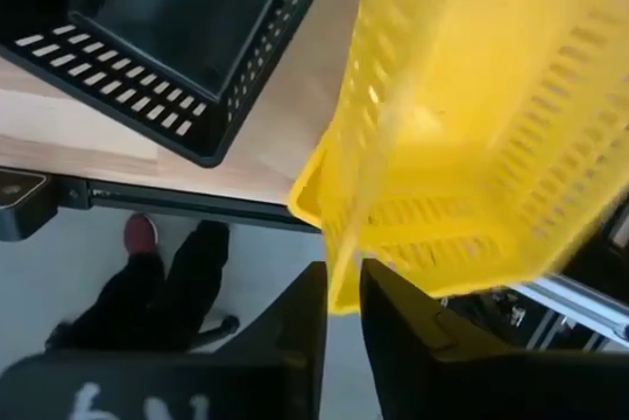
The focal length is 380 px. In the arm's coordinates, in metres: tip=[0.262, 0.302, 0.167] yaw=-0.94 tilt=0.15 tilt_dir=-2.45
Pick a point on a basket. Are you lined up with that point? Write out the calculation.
Basket: pixel (489, 140)
Spot straight below the gripper: (318, 119)
Gap right in the image ~ 0.096 m
Gap up in the image ~ 0.001 m
Image right, in the arm's axes = (cos(yaw), sin(yaw)) = (cos(-0.94), sin(-0.94)) = (0.590, -0.808)
Image up, in the arm's axes = (-sin(yaw), cos(yaw)) = (0.808, 0.590)
Move = gap right * image right + gap up * image up = 0.096 * (0.590, -0.808) + 0.001 * (0.808, 0.590) = (0.057, -0.077) m
Target = tip + move = (0.262, 0.302) + (0.057, -0.077) = (0.319, 0.225) m
Distance to move = sqrt(0.057**2 + (-0.077)**2) = 0.096 m
Lined up (within 0.02 m)? 0.096 >= 0.02, so no
